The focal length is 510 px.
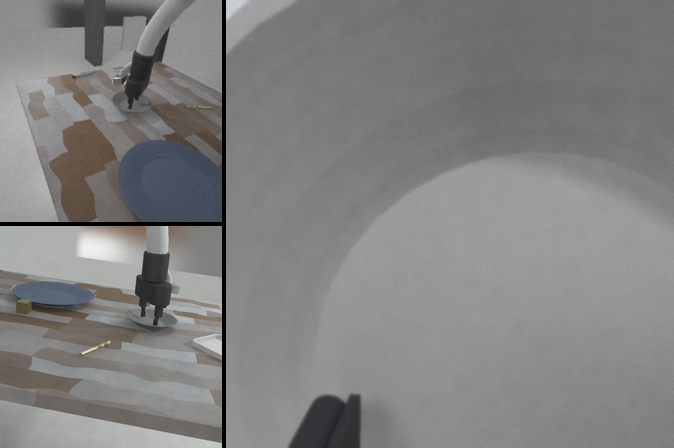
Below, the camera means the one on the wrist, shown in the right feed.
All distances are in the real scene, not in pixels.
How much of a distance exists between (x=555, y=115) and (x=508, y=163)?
0.011 m

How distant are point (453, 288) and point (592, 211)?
2.8 centimetres

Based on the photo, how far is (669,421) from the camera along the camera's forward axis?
96 mm

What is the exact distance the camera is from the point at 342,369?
3.79 inches

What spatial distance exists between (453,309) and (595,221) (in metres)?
0.030

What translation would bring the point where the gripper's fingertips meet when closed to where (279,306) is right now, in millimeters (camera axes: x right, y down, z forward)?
(-45, -22, 1)

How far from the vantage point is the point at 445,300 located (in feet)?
0.305

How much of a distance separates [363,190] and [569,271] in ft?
0.127

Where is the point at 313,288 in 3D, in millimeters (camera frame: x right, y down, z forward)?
(-24, 12, 92)

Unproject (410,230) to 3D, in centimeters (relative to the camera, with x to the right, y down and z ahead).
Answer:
(-0.7, 0.1, 9.1)

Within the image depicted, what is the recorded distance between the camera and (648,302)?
0.299 ft

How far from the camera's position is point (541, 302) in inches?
3.63

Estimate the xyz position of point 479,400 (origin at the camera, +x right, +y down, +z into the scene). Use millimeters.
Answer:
(6, 33, 96)

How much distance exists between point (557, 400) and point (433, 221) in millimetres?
41

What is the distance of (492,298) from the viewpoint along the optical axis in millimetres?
92

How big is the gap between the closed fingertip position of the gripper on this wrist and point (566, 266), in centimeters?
3.0

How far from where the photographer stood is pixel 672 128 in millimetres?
81

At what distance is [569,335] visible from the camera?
0.306 ft

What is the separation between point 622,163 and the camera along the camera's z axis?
87 millimetres
